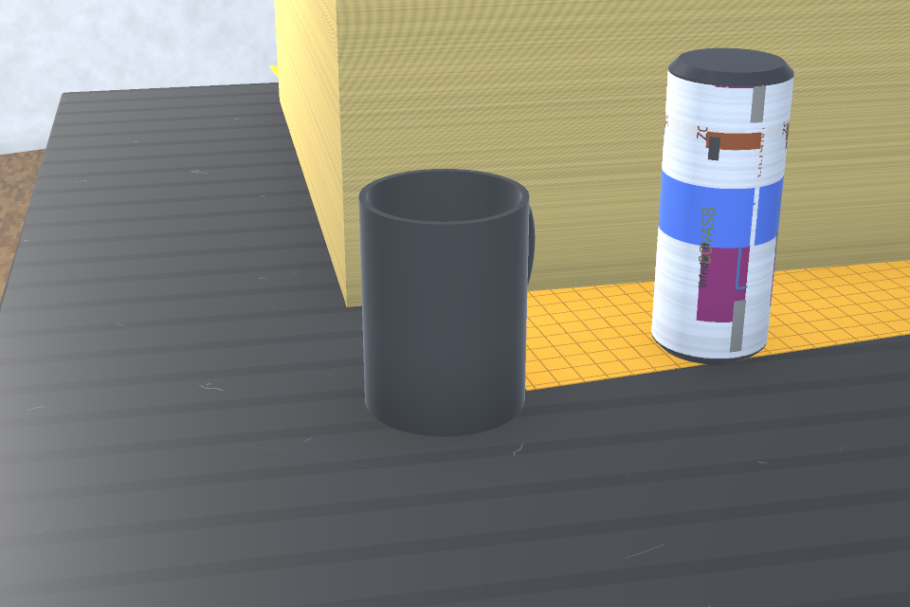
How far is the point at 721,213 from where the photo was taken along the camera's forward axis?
1.892ft

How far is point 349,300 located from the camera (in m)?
0.669

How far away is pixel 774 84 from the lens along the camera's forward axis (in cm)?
55.8

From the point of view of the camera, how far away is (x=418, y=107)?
63.7 centimetres

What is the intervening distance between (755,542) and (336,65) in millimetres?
296

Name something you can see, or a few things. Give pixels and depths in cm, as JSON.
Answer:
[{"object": "can", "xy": [720, 202], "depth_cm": 57.5}]

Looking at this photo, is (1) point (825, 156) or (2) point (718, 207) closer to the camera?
(2) point (718, 207)

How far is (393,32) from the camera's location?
2.037ft

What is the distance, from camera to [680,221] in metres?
0.588

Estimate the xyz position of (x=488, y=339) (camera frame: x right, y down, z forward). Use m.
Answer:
(0.013, 0.014, 0.537)

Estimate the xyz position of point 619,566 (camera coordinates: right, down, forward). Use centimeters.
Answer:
(5.7, 9.1, 46.6)

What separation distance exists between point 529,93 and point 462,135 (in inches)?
1.49

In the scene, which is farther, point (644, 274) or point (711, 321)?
point (644, 274)

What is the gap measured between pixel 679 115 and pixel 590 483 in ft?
0.541

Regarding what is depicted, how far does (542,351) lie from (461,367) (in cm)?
9.3

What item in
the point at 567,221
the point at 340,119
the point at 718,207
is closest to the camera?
the point at 718,207

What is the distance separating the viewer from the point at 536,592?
0.453 meters

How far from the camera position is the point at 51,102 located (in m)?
3.094
